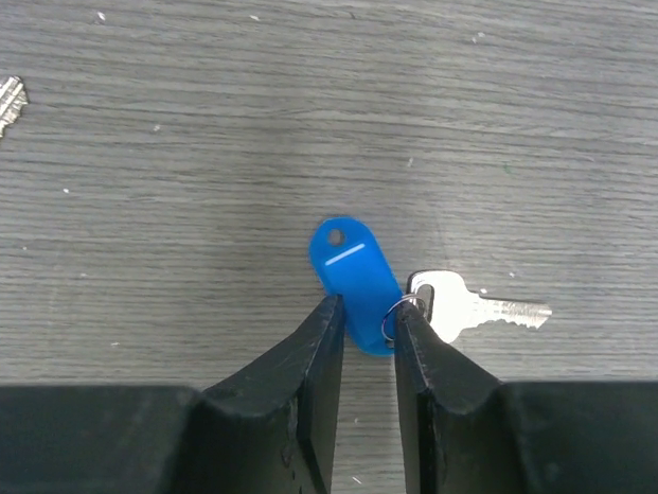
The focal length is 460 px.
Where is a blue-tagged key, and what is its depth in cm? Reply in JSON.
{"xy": [350, 262], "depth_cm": 14.5}
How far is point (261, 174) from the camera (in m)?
0.145
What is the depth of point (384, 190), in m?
0.152
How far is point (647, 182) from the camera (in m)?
0.167
